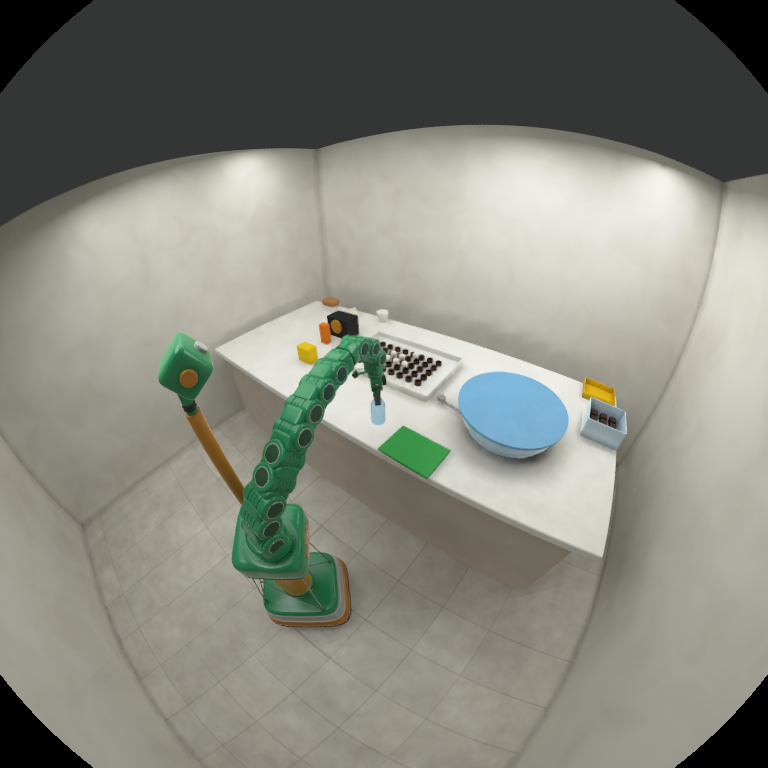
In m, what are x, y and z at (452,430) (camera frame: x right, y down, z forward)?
(0.345, 0.235, 1.424)

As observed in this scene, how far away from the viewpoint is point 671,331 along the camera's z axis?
1312mm

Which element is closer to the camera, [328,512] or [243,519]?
[243,519]

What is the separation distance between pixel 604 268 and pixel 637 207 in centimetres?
52.4

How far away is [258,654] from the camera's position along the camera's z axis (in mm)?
1056

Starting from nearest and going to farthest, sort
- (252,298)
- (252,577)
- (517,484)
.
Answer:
(252,577) → (517,484) → (252,298)

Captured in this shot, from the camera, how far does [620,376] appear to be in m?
1.736

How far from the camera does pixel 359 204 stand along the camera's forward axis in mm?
2426

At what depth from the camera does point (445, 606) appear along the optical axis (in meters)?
1.357

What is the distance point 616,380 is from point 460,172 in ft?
6.612

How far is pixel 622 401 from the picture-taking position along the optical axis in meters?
1.798

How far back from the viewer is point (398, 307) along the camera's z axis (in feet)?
9.206

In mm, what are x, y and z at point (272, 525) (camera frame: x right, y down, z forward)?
(-355, 451, 802)

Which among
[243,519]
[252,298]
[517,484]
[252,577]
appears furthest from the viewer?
[252,298]

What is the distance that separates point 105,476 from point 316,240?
3.240 metres

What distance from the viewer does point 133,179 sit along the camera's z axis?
116.7 cm

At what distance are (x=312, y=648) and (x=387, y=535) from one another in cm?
92.2

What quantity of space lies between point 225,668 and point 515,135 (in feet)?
12.823

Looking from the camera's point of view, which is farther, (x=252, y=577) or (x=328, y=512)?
(x=328, y=512)

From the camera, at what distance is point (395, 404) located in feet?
5.252

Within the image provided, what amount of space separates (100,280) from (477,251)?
114.94 inches

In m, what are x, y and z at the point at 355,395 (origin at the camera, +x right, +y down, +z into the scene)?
(-0.165, 0.067, 1.674)

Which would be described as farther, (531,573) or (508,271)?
(508,271)
